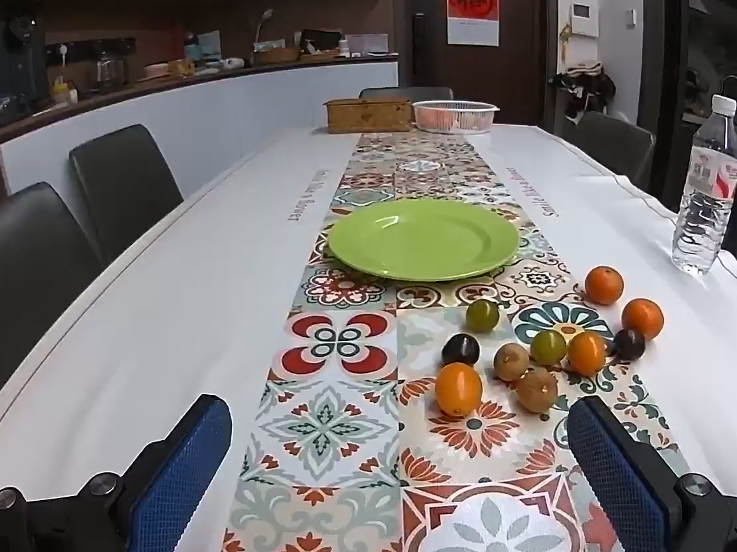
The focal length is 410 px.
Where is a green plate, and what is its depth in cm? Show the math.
Location: (402, 240)
Edges: (328, 240), (518, 240)
Apparent size = 518 - 328 = 190 px
Actual size ~ 21.3 cm
Distance from the camera = focal length * actual size / apparent size = 410 * 21.3 / 190 = 46.0 cm
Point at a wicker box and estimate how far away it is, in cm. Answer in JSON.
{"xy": [346, 116], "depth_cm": 114.2}
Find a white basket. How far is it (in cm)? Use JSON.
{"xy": [438, 116], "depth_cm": 110.1}
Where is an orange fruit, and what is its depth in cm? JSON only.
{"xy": [642, 314], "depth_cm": 30.1}
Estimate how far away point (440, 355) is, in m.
0.312
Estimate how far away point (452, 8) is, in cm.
209.6
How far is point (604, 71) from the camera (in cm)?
197.3
